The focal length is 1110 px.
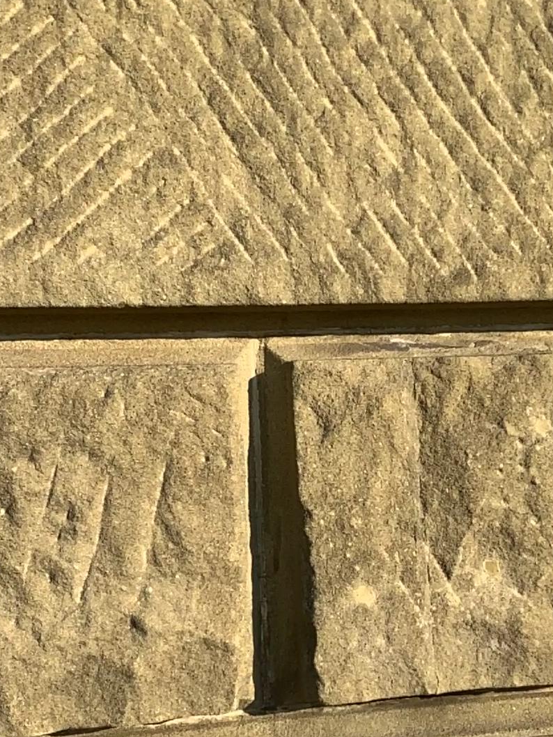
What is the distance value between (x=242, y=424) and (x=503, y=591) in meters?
0.40

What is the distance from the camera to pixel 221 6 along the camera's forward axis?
140cm

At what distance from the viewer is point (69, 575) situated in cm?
134

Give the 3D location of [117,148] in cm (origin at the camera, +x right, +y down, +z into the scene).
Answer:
(-19, -26, 137)

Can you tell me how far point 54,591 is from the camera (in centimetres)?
133

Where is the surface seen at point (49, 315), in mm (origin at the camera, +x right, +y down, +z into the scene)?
(-287, -66, 1446)

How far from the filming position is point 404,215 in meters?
1.42

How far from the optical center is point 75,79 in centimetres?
136

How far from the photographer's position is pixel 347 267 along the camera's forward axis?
1400 millimetres

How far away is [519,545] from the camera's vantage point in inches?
55.9

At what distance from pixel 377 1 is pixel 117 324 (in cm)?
53

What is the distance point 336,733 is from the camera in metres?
1.47

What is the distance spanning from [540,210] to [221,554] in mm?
606

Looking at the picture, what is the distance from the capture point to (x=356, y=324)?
5.00 feet

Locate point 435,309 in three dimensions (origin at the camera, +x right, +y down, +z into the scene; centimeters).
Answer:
(22, -8, 154)
